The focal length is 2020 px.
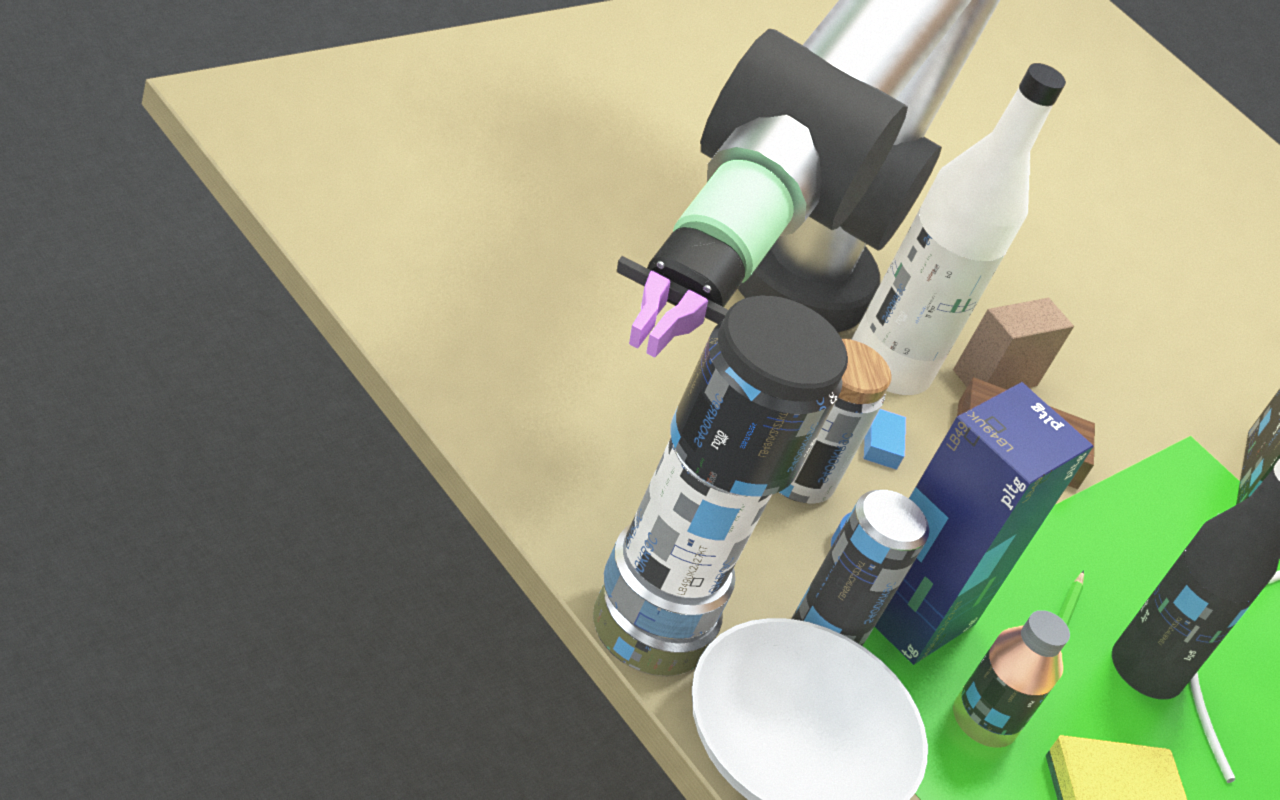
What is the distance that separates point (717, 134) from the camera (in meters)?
1.353

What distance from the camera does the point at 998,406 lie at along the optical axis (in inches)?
53.68

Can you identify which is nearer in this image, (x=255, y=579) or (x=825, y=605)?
(x=825, y=605)

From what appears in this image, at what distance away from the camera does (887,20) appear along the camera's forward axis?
1.381 m

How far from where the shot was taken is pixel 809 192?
52.04 inches

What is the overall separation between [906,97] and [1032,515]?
375 mm

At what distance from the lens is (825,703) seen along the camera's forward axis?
1.383 meters

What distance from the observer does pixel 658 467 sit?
4.242 feet

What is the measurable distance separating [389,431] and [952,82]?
955 millimetres

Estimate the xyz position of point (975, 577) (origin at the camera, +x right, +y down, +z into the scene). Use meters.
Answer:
(0.231, 0.122, 1.391)

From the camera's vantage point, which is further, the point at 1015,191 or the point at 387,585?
the point at 387,585

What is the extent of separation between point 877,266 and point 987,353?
0.126 metres

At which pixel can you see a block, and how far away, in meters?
[886,440], 1.590 meters

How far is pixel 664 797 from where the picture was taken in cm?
207.7

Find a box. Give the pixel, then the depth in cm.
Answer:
[1014, 344], 164.9 cm

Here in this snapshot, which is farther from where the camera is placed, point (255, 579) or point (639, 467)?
point (255, 579)

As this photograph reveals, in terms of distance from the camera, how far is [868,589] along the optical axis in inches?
53.53

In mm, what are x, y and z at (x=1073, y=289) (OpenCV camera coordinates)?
(398, -101, 1849)

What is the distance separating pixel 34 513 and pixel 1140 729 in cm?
117.4
